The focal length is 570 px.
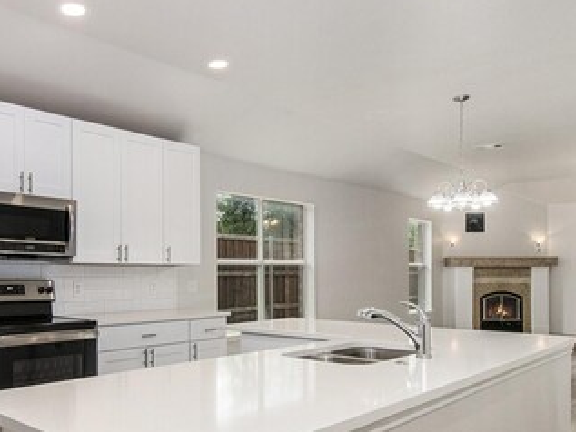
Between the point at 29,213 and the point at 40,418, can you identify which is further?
the point at 29,213

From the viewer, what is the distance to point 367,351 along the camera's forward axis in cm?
274

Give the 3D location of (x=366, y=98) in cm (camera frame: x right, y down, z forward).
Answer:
(57, -90, 486)

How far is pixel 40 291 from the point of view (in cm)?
366

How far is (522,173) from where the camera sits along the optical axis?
28.0ft

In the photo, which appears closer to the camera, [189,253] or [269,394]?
[269,394]

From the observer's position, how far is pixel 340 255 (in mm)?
7286

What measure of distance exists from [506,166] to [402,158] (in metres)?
1.52

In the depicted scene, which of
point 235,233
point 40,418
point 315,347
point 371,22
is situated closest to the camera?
point 40,418

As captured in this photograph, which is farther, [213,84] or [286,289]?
[286,289]

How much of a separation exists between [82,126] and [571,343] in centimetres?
320

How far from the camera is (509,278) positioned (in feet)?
34.0

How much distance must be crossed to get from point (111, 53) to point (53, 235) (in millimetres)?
1216

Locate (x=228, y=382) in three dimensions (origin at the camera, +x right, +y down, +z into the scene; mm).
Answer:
(-183, 506, 1689)

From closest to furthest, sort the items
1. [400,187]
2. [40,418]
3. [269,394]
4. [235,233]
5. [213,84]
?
[40,418] → [269,394] → [213,84] → [235,233] → [400,187]

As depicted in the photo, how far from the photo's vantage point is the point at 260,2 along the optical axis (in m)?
3.03

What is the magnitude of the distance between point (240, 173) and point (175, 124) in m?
1.17

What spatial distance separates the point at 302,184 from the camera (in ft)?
21.9

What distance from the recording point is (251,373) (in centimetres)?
187

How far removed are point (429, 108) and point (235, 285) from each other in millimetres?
2354

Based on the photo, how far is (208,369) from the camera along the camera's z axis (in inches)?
74.8

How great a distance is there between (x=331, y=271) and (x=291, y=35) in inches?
158

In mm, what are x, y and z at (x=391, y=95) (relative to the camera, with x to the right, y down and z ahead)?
(749, -910, 4804)
